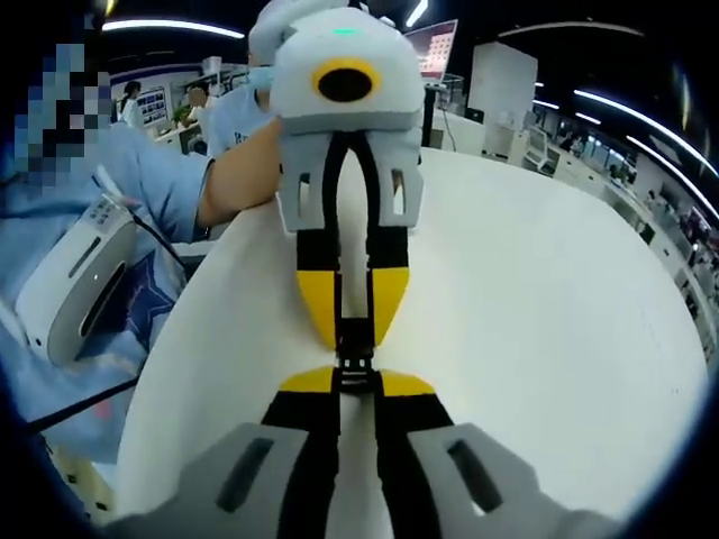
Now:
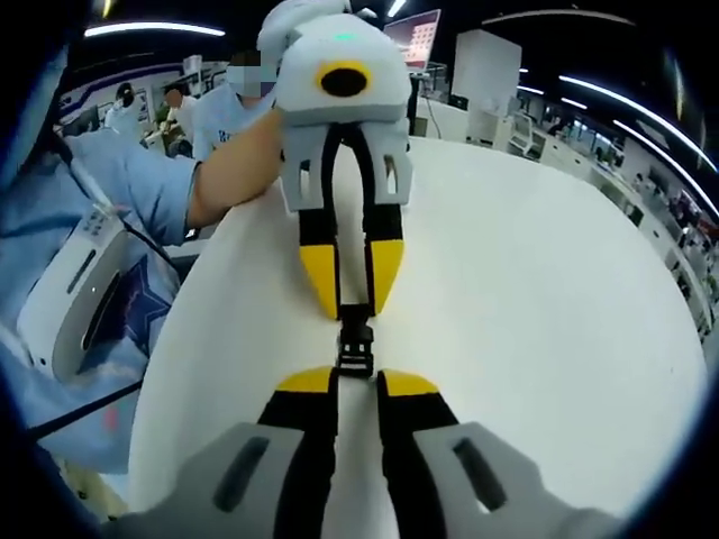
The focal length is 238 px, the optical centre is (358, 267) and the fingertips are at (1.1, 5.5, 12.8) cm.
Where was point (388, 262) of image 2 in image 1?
[390, 292]
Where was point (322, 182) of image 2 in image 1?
[324, 198]
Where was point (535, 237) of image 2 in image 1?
[547, 254]
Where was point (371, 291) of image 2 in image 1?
[371, 322]
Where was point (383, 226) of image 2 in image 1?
[387, 252]
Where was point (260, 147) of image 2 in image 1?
[267, 152]
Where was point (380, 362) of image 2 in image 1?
[379, 366]
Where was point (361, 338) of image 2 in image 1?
[361, 353]
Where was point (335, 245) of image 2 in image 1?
[336, 269]
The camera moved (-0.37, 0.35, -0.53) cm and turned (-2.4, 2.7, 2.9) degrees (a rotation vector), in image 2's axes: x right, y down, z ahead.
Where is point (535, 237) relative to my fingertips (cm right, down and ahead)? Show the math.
In image 1: (547, 254)
Lens distortion: too large to triangulate
Depth by eye ≈ 24.8 cm
Right of the camera ≈ 23.3 cm
Down from the camera ≈ -4.0 cm
From the fingertips = (right, down, depth) - fingertips = (23.3, -4.0, 24.8) - (1.1, 5.5, 12.8) = (22.2, -9.5, 12.0) cm
Would the fingertips close on that exact spot? no
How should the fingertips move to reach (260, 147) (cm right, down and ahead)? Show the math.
In image 1: (267, 152)
Lens distortion: too large to triangulate
Depth by eye ≈ 22.8 cm
Right of the camera ≈ -11.2 cm
Down from the camera ≈ -13.7 cm
From the fingertips = (right, down, depth) - fingertips = (-11.2, -13.7, 22.8) - (1.1, 5.5, 12.8) = (-12.3, -19.2, 10.0) cm
Would the fingertips close on that exact spot? no
